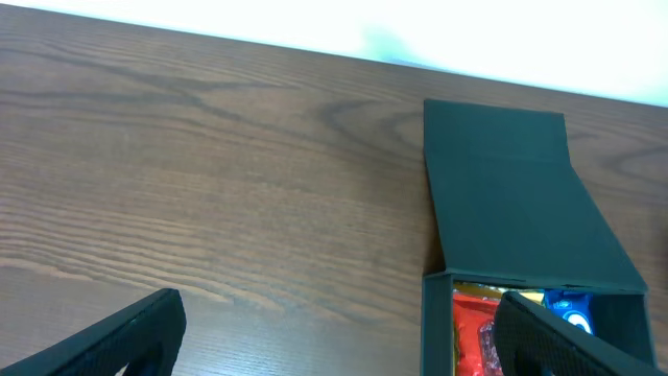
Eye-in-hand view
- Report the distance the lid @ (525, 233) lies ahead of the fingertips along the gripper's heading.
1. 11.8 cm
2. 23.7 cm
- 2
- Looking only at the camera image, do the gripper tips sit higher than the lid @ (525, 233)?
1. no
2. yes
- 1
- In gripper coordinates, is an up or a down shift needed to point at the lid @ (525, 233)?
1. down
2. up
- 1
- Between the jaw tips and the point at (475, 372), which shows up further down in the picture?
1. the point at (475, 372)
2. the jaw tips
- 1
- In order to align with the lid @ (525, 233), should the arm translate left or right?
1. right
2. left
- 1
